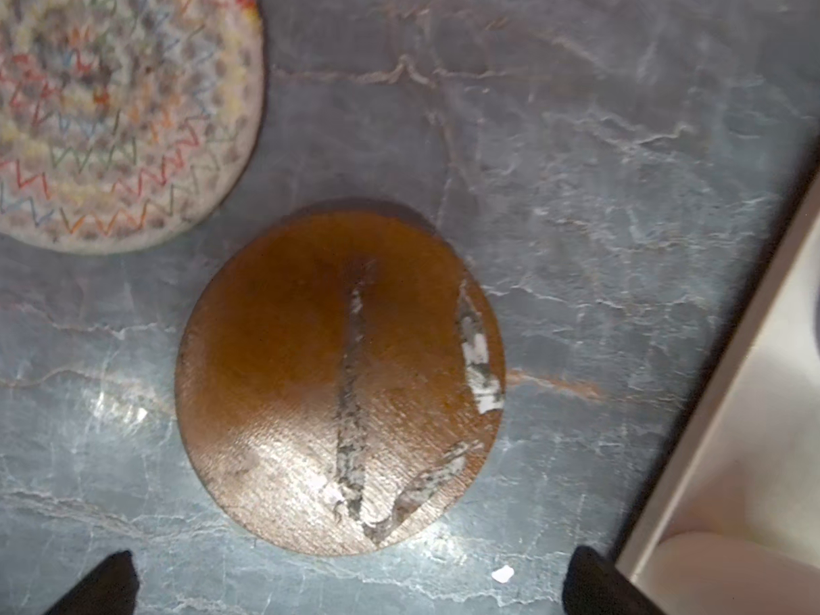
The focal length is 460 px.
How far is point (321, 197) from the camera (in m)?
0.152
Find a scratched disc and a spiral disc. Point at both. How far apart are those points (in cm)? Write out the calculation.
Scratched disc: pixel (303, 362), depth ≈ 14.8 cm
Spiral disc: pixel (58, 73), depth ≈ 13.0 cm
Offset in the image plane ≈ 10.4 cm
Depth offset = 14.8 − 13.0 = 1.8 cm
Straight-line distance = √(offset in the image plane² + depth offset²) = √(10.4² + 1.8²) = 10.6 cm
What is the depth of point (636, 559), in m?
0.183
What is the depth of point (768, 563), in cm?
16.3
